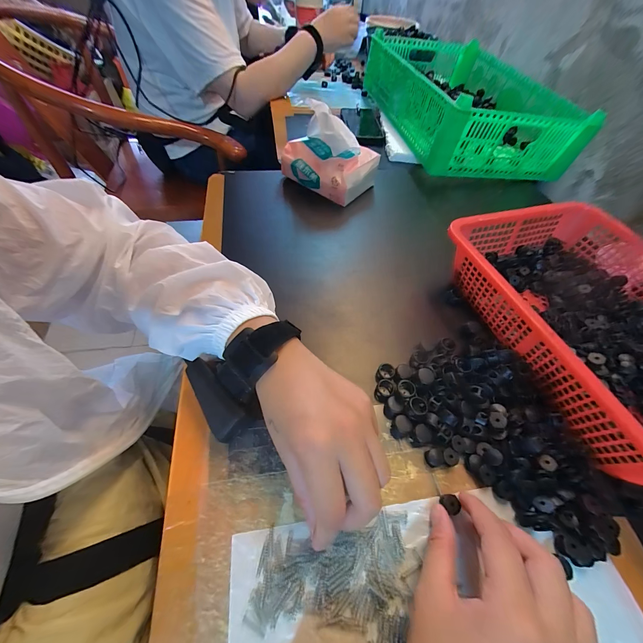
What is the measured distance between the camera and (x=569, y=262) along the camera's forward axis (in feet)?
1.169

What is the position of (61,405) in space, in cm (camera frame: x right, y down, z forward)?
(-21.3, 6.9, 22.5)

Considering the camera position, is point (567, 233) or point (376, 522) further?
point (567, 233)

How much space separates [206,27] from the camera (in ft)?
1.796

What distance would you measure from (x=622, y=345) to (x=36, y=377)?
1.748 feet

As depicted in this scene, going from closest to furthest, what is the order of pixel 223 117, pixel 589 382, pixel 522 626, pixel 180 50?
pixel 522 626
pixel 589 382
pixel 180 50
pixel 223 117

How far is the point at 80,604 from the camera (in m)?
0.236

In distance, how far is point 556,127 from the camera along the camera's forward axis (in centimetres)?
45.9

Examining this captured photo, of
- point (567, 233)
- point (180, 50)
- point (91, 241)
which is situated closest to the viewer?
point (91, 241)

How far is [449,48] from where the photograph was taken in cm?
69.5

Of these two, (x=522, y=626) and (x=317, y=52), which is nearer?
(x=522, y=626)

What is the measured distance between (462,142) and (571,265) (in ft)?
0.869

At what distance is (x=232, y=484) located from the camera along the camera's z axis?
21.4cm

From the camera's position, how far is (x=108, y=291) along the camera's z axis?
0.262 meters

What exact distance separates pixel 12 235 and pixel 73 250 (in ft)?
0.110

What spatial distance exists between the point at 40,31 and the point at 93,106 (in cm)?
113.6

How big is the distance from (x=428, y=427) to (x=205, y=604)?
0.201 metres

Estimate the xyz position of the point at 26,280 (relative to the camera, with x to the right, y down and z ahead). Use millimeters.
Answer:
(-229, -32, 213)

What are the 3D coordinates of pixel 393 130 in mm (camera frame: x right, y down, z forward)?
(154, -409, 587)

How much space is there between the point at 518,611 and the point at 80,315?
38.9 cm

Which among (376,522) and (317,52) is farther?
(317,52)

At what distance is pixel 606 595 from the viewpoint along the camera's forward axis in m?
0.191

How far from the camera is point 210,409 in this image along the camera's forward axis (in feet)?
0.719
